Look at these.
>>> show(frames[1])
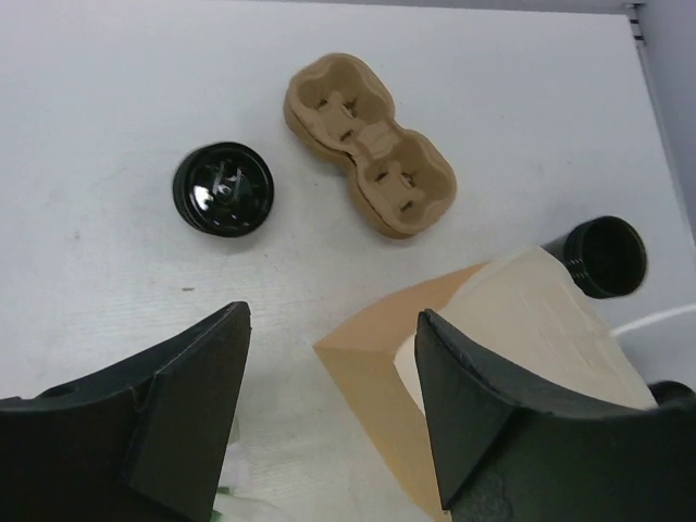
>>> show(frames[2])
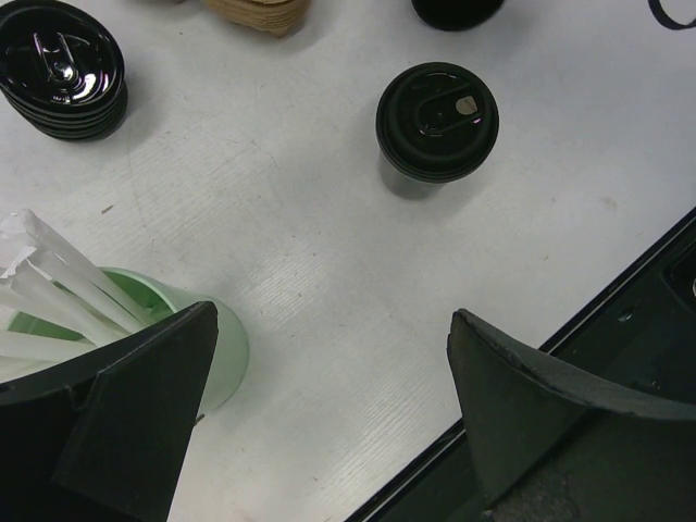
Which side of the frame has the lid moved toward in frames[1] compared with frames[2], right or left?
left
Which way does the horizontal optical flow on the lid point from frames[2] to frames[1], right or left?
left
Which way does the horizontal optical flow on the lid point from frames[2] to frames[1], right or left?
left
